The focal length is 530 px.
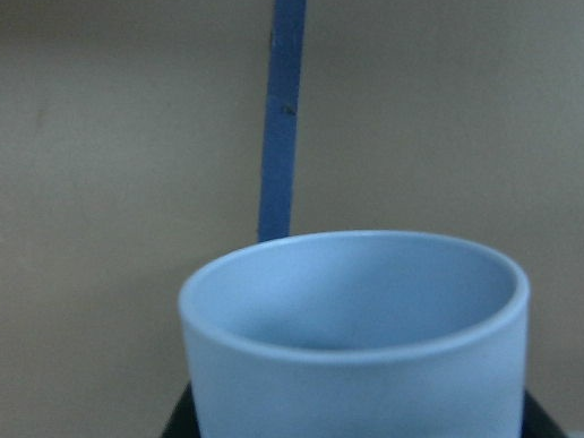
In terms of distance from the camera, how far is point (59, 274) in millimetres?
174

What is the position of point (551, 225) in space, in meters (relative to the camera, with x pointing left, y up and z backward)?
(-0.089, -0.002, -0.177)

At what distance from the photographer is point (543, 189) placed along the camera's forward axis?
0.176 meters

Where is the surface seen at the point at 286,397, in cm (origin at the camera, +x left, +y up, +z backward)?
(0.1, -3.7, -10.9)

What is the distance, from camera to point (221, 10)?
16.9 cm

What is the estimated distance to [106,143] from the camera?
6.75 inches

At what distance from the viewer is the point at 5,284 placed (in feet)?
0.570

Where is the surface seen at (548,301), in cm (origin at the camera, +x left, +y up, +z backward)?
(-8.8, -2.8, -17.9)

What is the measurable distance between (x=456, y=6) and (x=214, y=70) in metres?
0.083

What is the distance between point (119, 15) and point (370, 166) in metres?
0.095

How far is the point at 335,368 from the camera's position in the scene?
4.23 inches

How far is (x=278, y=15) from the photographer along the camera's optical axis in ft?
0.556

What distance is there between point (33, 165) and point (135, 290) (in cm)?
5.2

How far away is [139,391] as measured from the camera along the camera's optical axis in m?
0.177

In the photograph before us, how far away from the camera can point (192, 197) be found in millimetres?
173

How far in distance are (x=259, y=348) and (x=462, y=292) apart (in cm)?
8.2

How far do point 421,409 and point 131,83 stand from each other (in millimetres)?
129

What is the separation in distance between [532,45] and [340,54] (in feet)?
0.214
